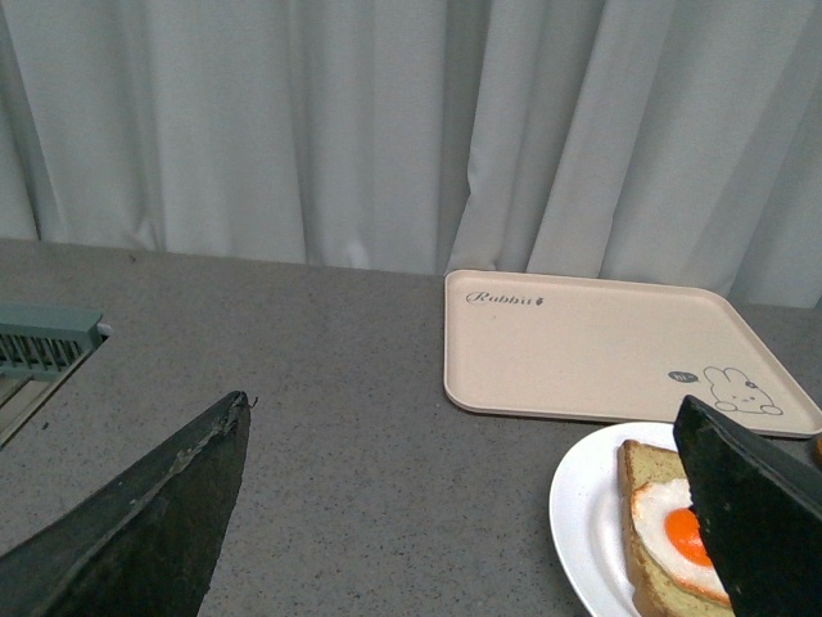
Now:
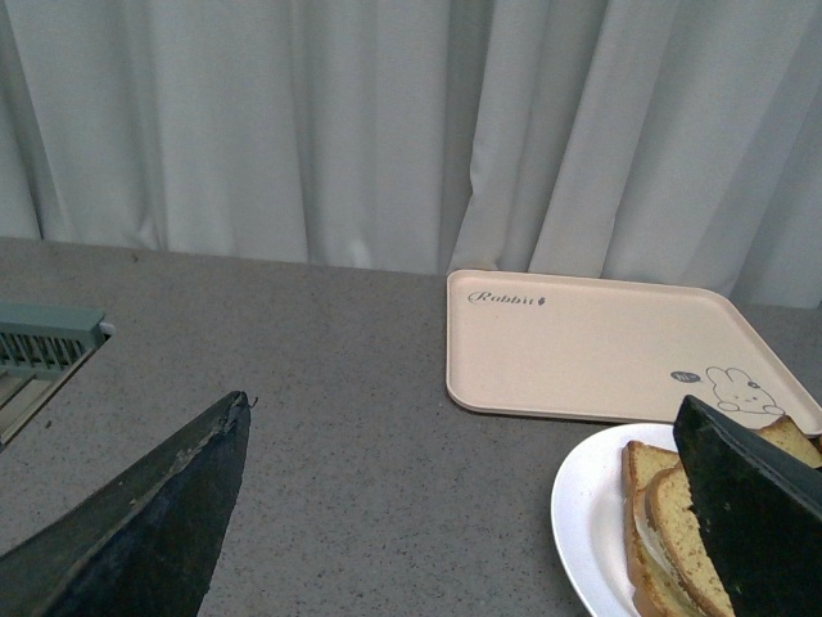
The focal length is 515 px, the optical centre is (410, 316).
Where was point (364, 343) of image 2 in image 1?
[361, 344]
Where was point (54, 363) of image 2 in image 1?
[52, 364]
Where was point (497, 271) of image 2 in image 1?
[495, 272]
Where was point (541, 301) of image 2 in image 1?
[539, 301]
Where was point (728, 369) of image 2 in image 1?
[726, 369]
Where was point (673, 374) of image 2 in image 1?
[671, 374]
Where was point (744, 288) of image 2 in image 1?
[742, 288]
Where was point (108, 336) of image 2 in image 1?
[105, 337]
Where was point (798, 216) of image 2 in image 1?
[795, 216]
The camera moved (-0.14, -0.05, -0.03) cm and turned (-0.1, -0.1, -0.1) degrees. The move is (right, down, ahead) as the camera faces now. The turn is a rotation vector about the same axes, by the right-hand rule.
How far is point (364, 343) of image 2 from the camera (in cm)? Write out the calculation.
Same point in image 1: (361, 344)
Lens distortion: small
With the camera's turn undone = (361, 344) rotated by (0.1, 0.1, 0.1) degrees = (362, 343)
Parallax in x = 362 - 364 = -2 px, too small to triangulate
Depth ≈ 56.8 cm
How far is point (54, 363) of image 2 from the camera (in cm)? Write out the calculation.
Same point in image 1: (52, 364)
Lens distortion: small
With the camera's turn undone = (52, 364) rotated by (0.1, 0.1, 0.1) degrees = (53, 362)
Parallax in x = 53 - 54 = -1 px, too small to triangulate
Depth ≈ 59.5 cm
